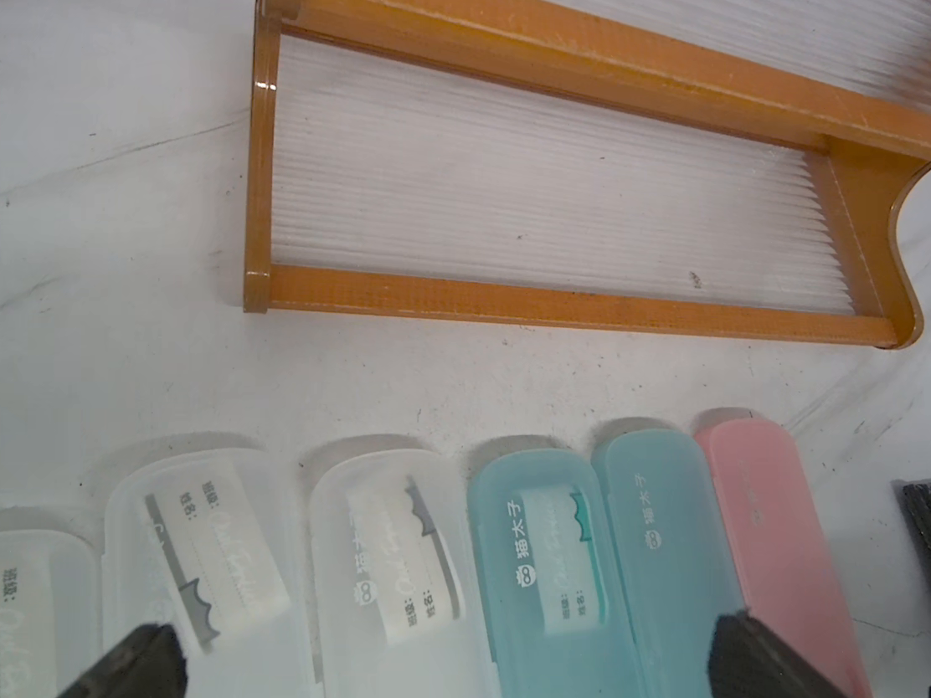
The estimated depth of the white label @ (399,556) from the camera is 27.1 cm.
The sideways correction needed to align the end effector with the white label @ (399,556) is 1.1 cm to the left.
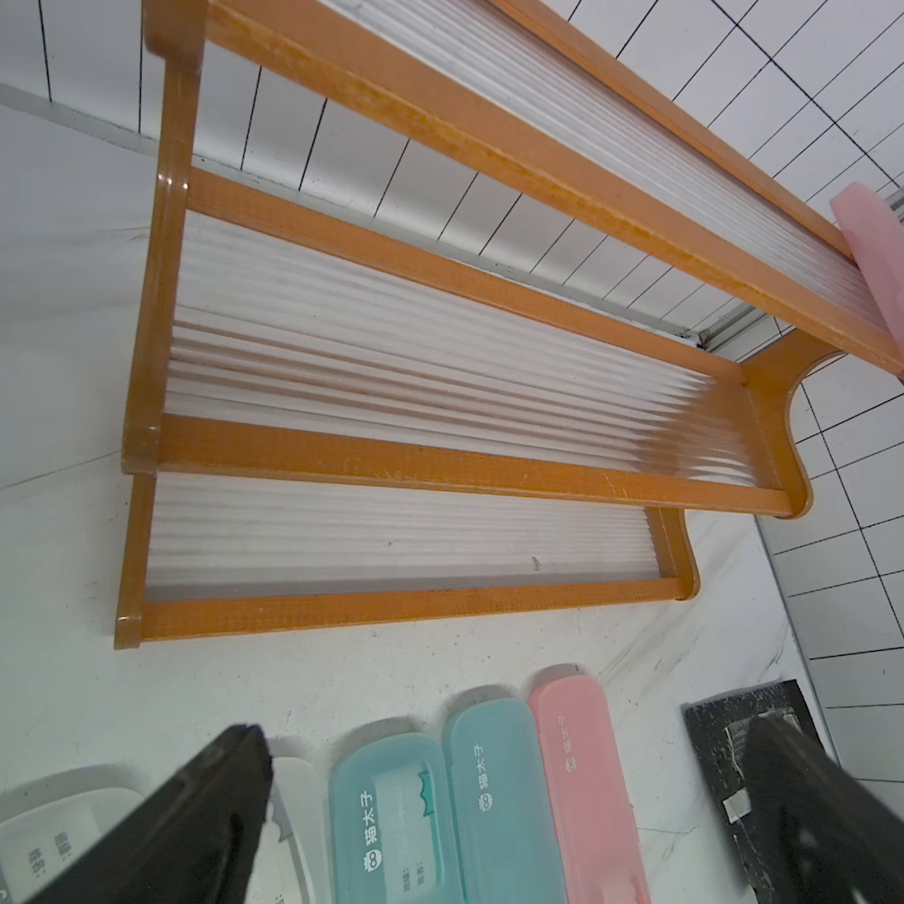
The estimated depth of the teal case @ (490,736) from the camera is 37.1 cm.
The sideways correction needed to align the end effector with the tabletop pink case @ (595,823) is 8.8 cm to the right.
